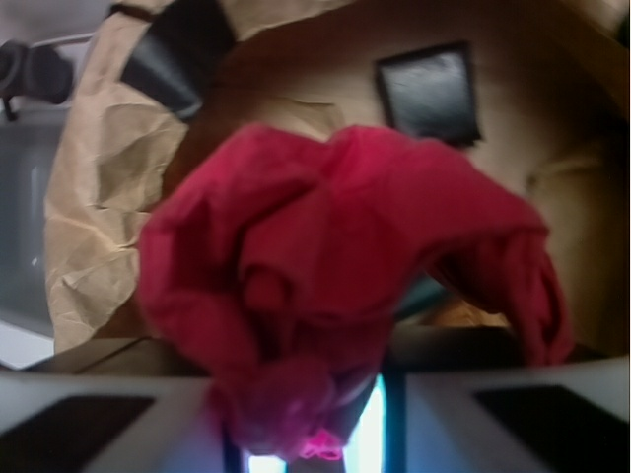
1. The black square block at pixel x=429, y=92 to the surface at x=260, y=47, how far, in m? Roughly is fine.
0.09 m
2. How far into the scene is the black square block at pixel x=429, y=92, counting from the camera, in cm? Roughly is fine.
16 cm
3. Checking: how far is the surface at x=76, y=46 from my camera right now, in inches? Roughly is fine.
9 in
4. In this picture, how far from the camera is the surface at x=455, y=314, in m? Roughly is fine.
0.17 m
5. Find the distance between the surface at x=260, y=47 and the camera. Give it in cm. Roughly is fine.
17 cm
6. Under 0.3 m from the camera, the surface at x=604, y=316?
Yes
